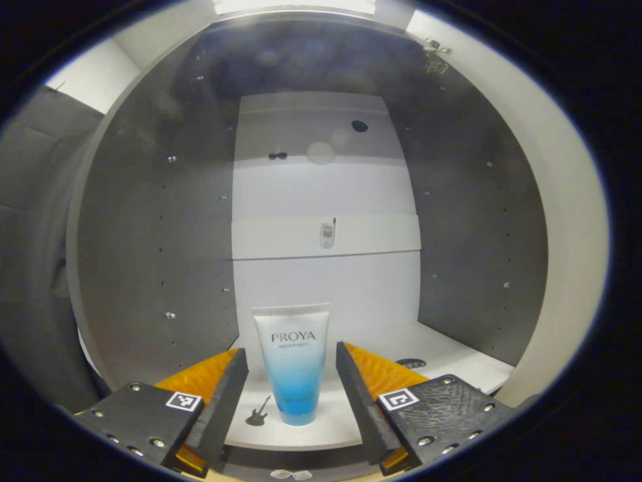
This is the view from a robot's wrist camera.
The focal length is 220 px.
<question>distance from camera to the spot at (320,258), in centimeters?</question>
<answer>approx. 38.9 centimeters</answer>
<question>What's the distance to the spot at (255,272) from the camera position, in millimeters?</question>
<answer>approx. 370 millimeters</answer>
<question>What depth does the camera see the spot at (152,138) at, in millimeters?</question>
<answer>approx. 127 millimeters</answer>
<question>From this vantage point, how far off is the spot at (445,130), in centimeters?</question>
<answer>approx. 26.3 centimeters</answer>
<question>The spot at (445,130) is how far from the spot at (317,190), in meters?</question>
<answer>approx. 0.276 meters</answer>
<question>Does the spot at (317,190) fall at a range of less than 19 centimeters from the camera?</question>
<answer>no</answer>
